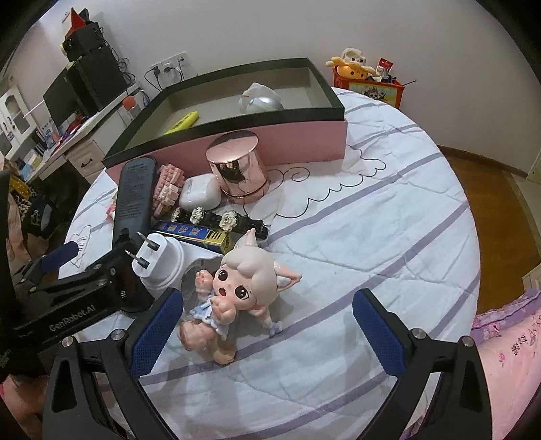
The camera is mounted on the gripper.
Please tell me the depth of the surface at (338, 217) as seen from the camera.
Approx. 16.0 cm
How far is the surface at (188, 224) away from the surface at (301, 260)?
Approx. 9.6 cm
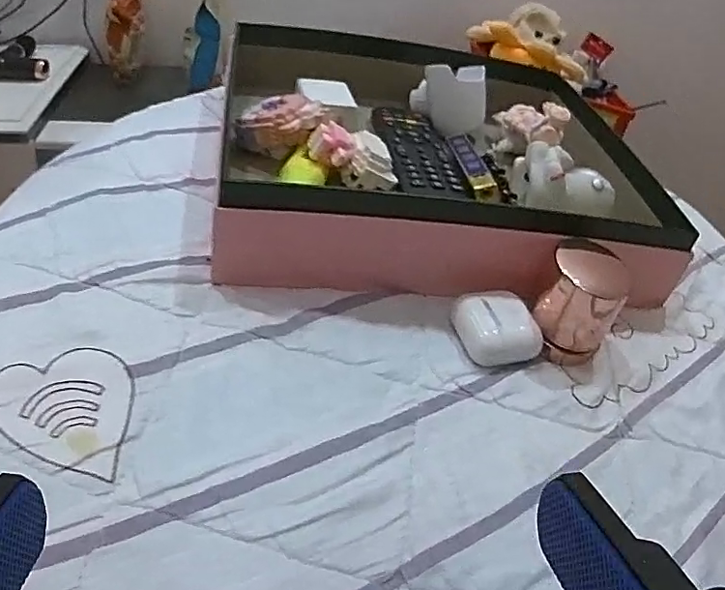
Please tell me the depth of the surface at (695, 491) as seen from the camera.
Approx. 25.3 cm
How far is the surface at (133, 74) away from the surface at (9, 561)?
Approx. 122.0 cm
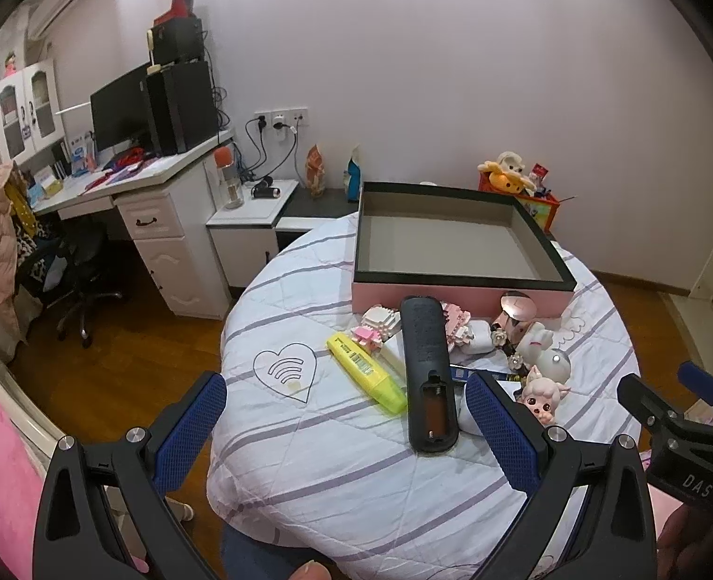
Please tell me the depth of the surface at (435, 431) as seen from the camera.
Approx. 21.6 cm
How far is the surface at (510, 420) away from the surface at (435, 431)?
Approx. 16.2 cm
